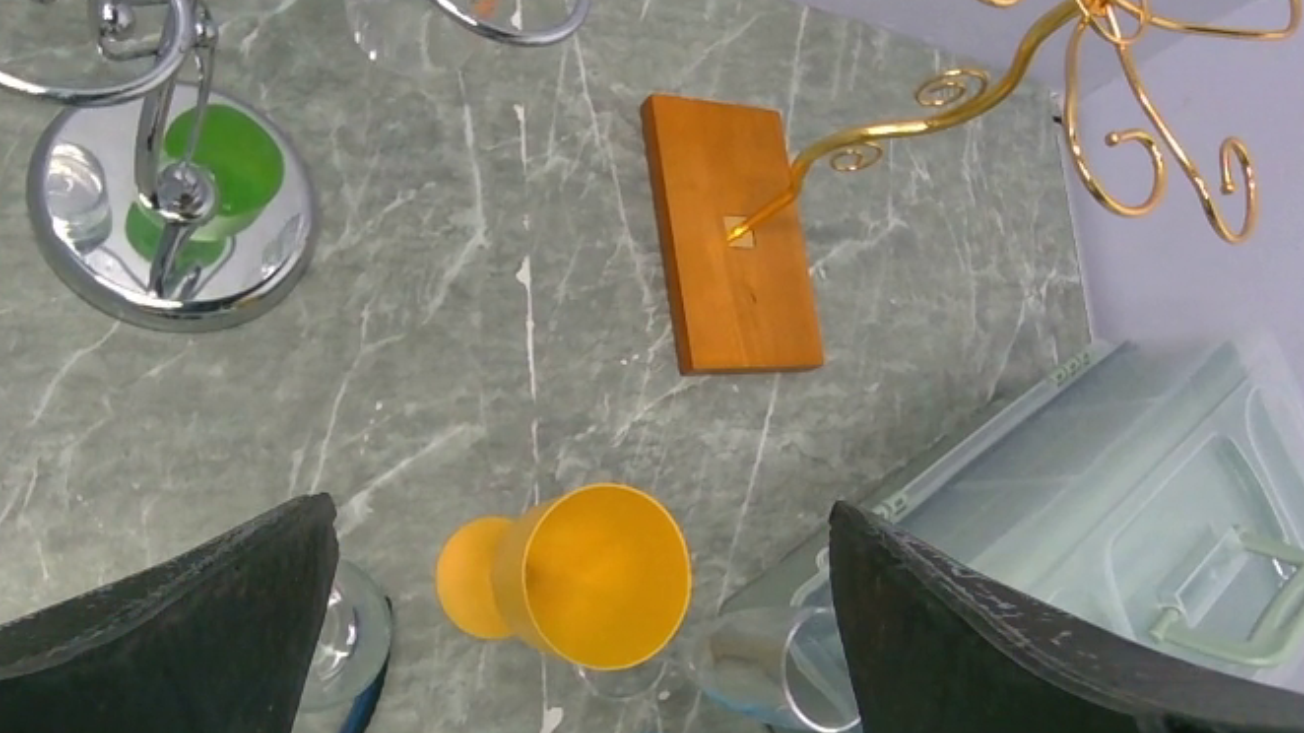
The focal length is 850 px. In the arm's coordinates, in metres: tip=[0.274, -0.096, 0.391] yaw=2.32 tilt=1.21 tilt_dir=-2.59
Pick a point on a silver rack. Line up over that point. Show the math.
Silver rack: pixel (172, 229)
Going straight down, the gripper lands at: (293, 609)
Offset right in the picture: about -0.089 m
Offset up in the picture: about 0.200 m
Picture right, in the arm's axes = (cos(yaw), sin(yaw)) = (cos(2.32), sin(2.32)) = (-0.681, 0.732)
Picture up, in the arm's axes = (-sin(yaw), cos(yaw)) = (-0.732, -0.681)
Move = offset right * picture right + offset up * picture up = -0.089 * (-0.681, 0.732) + 0.200 * (-0.732, -0.681) = (-0.086, -0.201) m
Target = tip + move = (0.274, -0.096) + (-0.086, -0.201) = (0.188, -0.297) m
Distance to move = sqrt((-0.086)^2 + (-0.201)^2) = 0.219 m
Lined up before moving (within 0.02 m)? 0.219 >= 0.02, so no
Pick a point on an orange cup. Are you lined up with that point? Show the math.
Orange cup: pixel (566, 578)
Going straight down, the gripper lands at: (293, 609)
Offset right in the picture: about 0.130 m
Offset up in the picture: about 0.018 m
Picture right, in the arm's axes = (cos(yaw), sin(yaw)) = (cos(2.32), sin(2.32)) = (-0.681, 0.732)
Picture up, in the arm's axes = (-sin(yaw), cos(yaw)) = (-0.732, -0.681)
Move = offset right * picture right + offset up * picture up = 0.130 * (-0.681, 0.732) + 0.018 * (-0.732, -0.681) = (-0.102, 0.083) m
Target = tip + move = (0.274, -0.096) + (-0.102, 0.083) = (0.172, -0.013) m
Distance to move = sqrt((-0.102)^2 + 0.083^2) = 0.132 m
Lined up (within 0.02 m)? 0.132 >= 0.02, so no
